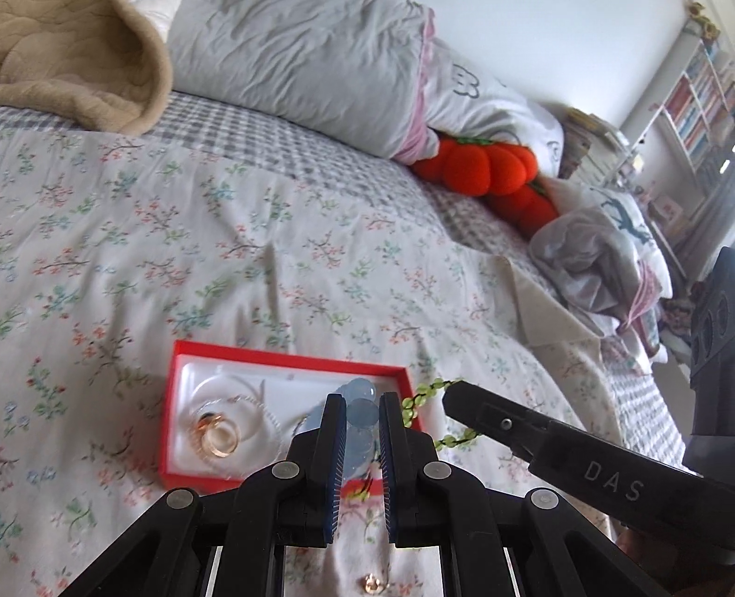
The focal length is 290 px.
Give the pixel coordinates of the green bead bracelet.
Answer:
(424, 399)

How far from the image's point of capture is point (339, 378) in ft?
0.842

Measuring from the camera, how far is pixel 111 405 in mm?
187

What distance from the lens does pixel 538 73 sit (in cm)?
93.5

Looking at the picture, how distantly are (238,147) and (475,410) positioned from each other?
1.561ft

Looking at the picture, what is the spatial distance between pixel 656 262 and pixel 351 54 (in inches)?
36.03

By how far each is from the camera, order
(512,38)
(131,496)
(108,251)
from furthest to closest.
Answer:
(512,38) → (108,251) → (131,496)

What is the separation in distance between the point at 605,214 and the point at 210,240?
0.805 metres

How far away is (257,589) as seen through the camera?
0.130ft

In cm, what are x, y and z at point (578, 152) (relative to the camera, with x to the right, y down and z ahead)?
(81.8, -57.4, 105.2)

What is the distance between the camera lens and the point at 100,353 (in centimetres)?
20.6

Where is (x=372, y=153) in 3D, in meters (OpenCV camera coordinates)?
(0.012, -0.334, 0.737)

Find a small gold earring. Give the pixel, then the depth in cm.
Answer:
(373, 584), 18.4 cm

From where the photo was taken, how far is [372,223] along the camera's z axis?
1.628ft

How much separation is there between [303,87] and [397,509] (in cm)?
71.3

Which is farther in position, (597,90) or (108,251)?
(597,90)

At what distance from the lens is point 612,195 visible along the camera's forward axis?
0.798 meters

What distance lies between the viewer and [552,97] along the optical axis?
1.014 meters

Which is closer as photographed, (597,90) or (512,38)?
(512,38)

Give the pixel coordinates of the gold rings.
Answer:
(216, 434)

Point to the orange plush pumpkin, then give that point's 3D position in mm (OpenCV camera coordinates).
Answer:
[487,166], at (298, -330, 769)
